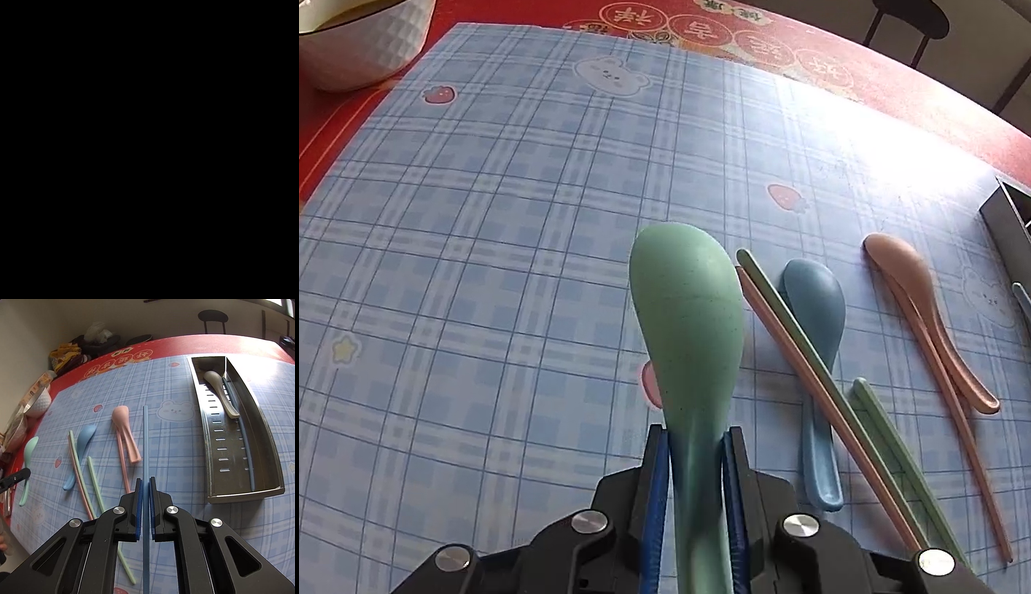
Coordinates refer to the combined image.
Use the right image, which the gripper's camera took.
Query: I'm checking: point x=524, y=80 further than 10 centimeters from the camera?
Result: Yes.
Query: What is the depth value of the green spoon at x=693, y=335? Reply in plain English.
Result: About 12.2 centimeters from the camera.
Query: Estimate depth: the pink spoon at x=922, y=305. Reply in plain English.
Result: It's about 25.2 centimeters away.
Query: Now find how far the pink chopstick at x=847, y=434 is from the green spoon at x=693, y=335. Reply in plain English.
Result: Straight line: 12.1 centimeters.
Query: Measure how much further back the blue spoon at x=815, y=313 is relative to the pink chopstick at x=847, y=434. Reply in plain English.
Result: My estimate is 2.9 centimeters.
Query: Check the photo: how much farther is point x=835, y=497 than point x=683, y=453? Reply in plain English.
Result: About 5.8 centimeters further away.
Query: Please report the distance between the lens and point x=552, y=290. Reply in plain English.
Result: Looks like 21.8 centimeters.
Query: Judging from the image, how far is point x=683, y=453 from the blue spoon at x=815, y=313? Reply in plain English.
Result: Just about 13.5 centimeters.
